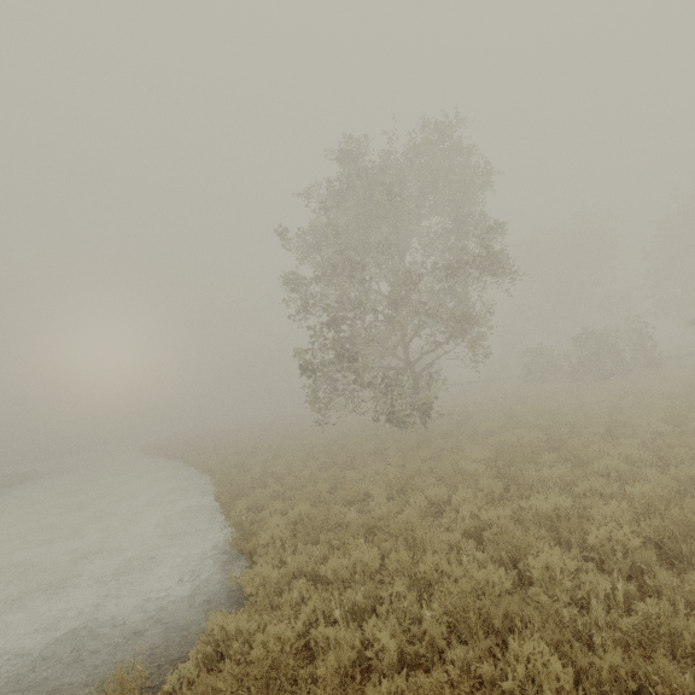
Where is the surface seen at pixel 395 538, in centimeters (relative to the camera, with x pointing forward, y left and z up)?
(738, -92, -367)

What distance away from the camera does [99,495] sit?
21.5 meters

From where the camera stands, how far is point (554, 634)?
400cm

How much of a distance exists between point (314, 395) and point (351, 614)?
1315cm

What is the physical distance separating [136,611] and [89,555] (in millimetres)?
5623

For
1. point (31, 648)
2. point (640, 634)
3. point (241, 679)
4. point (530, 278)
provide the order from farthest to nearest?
point (530, 278)
point (31, 648)
point (241, 679)
point (640, 634)

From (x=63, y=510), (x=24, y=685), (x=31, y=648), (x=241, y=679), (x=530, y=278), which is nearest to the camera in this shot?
(x=241, y=679)

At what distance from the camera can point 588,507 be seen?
680cm

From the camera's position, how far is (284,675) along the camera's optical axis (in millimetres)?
4303

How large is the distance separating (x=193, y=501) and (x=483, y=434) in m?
11.6

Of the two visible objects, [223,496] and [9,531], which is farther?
[9,531]

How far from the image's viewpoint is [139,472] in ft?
89.8

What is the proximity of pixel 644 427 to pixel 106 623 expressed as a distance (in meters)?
14.6

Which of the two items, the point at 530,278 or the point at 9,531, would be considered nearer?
the point at 9,531

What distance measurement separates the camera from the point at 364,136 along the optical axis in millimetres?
18179

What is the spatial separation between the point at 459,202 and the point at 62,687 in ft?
61.5

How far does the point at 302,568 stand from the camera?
684 centimetres

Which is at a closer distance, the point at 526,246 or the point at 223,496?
the point at 223,496

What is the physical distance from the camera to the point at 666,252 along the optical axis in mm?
33781

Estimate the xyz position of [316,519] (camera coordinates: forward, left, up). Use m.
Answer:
(8.30, 0.66, -3.70)
